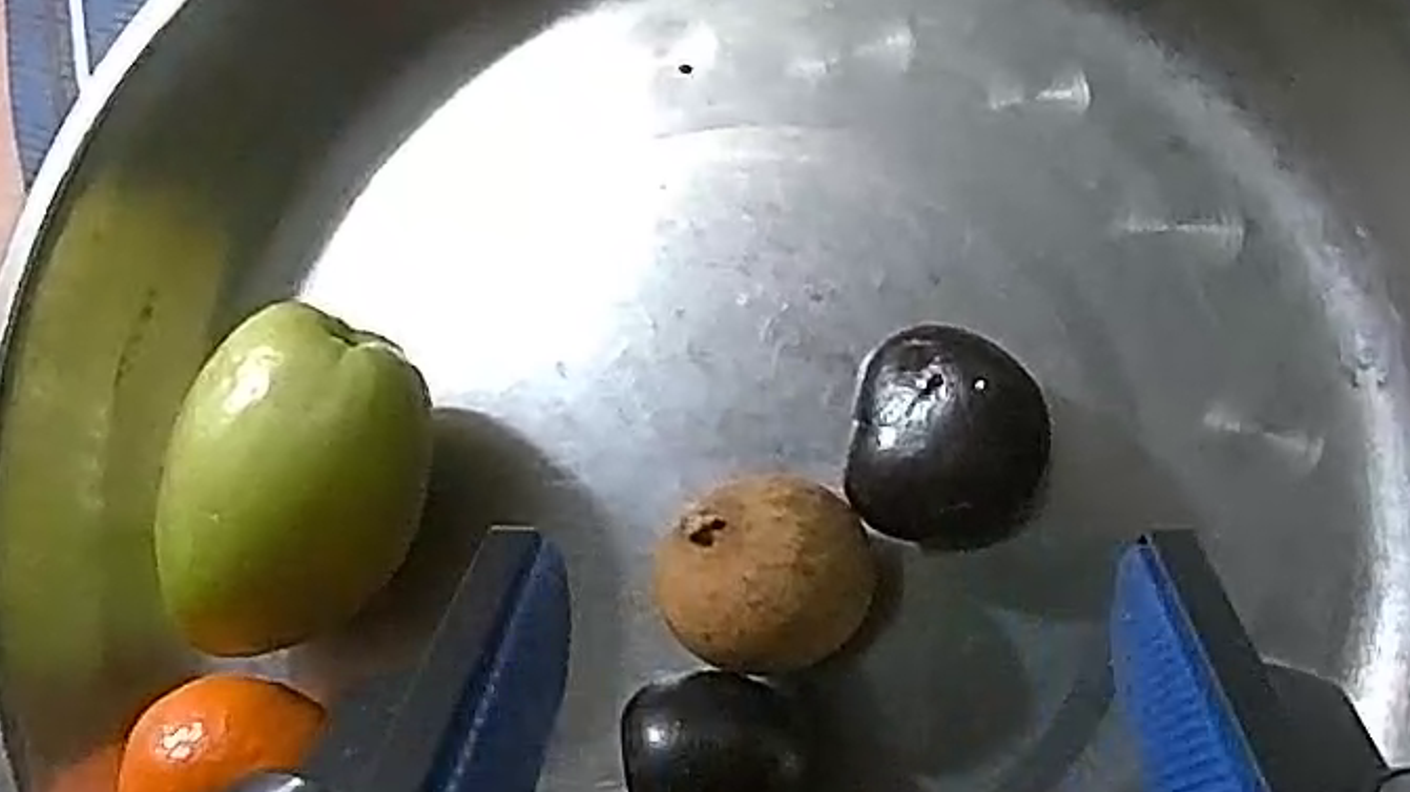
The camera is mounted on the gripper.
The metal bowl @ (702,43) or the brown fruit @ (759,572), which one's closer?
the brown fruit
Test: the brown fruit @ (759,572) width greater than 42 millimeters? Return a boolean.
false
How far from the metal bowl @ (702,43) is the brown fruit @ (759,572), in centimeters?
around 8.6 centimeters
